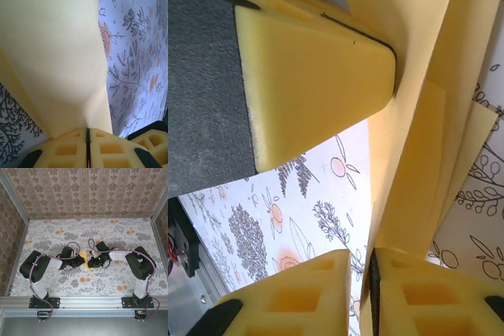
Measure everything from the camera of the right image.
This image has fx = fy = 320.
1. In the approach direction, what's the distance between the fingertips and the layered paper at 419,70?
0.5 in
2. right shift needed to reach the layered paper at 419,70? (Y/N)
Y
